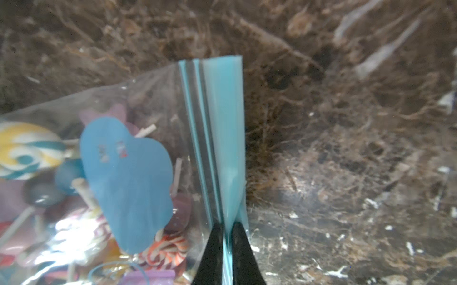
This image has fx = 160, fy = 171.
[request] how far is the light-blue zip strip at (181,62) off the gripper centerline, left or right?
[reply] 1.9 cm left
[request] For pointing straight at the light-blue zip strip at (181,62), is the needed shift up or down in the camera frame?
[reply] Up
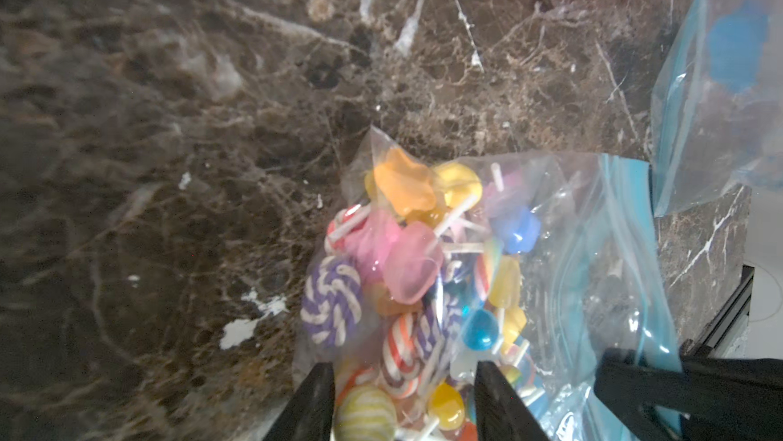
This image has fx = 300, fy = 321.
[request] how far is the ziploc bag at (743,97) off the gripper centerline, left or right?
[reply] 23.0 cm right
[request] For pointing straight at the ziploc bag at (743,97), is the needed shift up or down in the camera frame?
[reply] Up
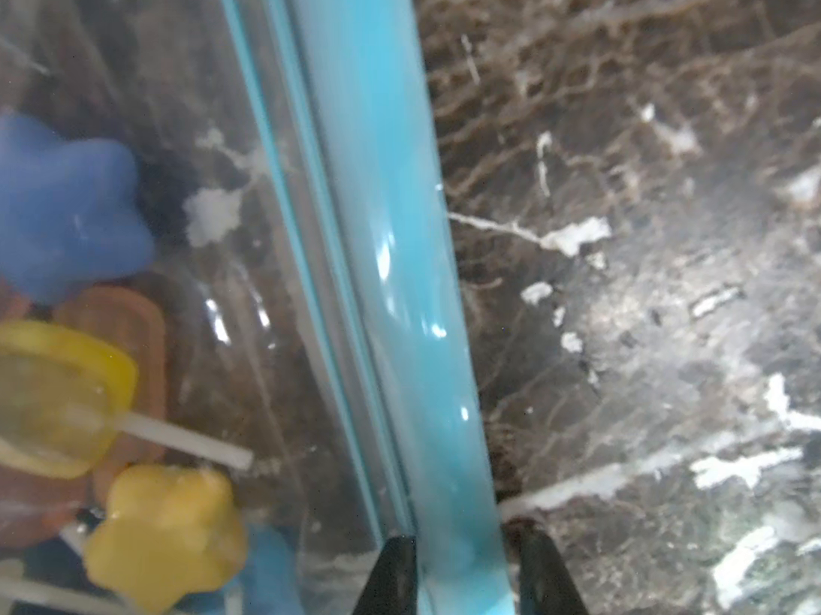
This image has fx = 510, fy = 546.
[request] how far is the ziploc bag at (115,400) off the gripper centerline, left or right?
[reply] 5.4 cm left
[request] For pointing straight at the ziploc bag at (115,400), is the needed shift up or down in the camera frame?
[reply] Up
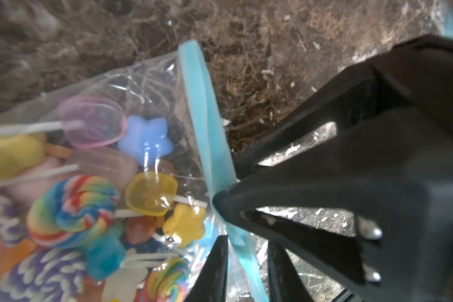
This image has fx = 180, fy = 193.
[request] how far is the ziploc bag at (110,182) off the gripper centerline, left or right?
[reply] 6.0 cm left
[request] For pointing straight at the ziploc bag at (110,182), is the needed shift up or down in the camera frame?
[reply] Up
